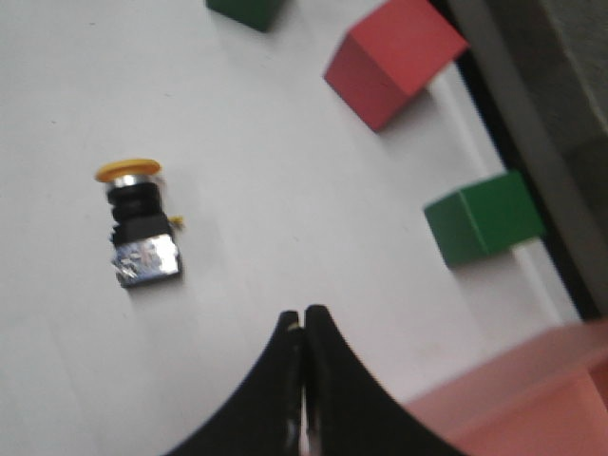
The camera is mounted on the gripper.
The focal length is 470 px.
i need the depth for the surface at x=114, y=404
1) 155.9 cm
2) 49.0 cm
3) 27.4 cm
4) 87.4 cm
3
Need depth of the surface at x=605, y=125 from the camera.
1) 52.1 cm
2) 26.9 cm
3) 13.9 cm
2
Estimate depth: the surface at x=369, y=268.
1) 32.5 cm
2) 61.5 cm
1
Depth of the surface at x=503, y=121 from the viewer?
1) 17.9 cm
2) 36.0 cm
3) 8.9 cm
2
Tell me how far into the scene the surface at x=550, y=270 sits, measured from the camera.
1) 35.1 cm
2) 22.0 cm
1
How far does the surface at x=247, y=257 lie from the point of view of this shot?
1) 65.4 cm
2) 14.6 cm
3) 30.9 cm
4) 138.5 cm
3
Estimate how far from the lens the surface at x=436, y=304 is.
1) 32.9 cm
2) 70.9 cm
1
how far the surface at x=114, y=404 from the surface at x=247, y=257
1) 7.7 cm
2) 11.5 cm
2
